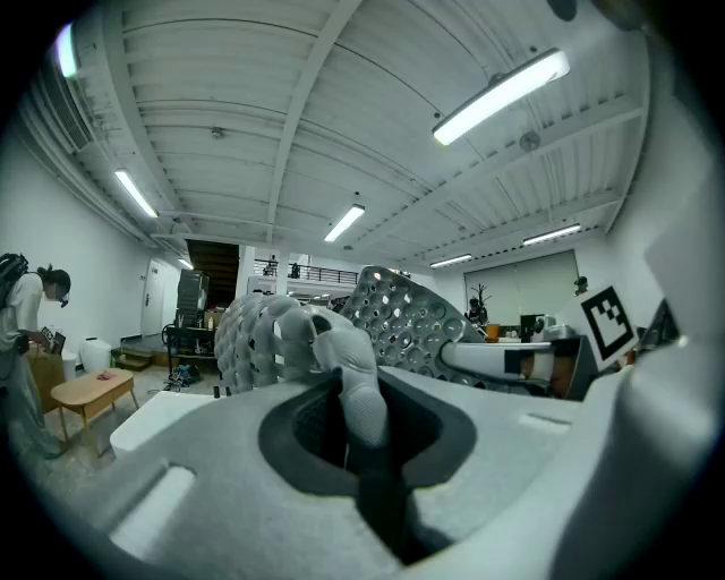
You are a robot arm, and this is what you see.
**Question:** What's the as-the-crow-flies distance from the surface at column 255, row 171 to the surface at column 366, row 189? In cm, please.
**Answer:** About 142.5 cm.

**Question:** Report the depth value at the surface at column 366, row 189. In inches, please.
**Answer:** About 83.2 in.

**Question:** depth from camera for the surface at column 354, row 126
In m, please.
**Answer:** About 1.211 m.

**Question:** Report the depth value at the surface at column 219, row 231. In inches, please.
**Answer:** About 110.2 in.

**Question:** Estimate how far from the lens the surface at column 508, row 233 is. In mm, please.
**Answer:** About 2673 mm.

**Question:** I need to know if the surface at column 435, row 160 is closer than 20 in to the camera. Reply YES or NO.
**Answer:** NO.

